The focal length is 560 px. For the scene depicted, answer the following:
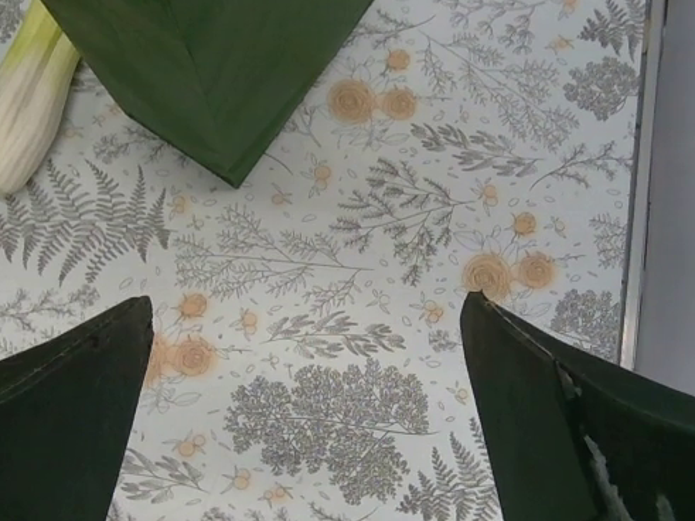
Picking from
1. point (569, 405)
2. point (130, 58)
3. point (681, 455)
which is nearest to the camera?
point (681, 455)

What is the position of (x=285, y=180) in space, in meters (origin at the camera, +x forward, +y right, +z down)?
(0.446, -0.051, -0.065)

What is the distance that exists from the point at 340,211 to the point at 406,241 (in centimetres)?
5.9

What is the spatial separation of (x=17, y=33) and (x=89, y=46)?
0.182m

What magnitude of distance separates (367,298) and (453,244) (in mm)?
83

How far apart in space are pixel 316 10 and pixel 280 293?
8.26 inches

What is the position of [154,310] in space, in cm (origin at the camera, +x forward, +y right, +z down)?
(42.3, -14.9, 3.9)

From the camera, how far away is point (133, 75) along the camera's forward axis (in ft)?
0.957

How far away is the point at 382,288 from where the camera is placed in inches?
17.52

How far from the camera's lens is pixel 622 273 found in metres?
0.469

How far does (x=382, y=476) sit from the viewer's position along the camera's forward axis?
429 millimetres

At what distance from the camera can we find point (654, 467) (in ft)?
0.230

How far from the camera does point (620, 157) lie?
48.1 cm

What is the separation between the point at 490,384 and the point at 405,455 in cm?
32.5

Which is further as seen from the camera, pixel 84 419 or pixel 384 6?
pixel 384 6

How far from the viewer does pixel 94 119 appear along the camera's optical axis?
17.09 inches

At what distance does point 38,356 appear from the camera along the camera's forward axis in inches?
3.88

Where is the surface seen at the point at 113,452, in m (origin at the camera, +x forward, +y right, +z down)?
(0.120, -0.051, 0.042)

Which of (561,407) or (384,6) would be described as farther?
(384,6)

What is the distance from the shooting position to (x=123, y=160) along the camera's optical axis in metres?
0.433

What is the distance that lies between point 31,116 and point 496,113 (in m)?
0.369

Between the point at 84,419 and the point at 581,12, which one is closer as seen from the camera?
the point at 84,419

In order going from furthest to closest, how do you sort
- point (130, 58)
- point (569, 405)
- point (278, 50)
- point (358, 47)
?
point (358, 47) > point (278, 50) > point (130, 58) > point (569, 405)
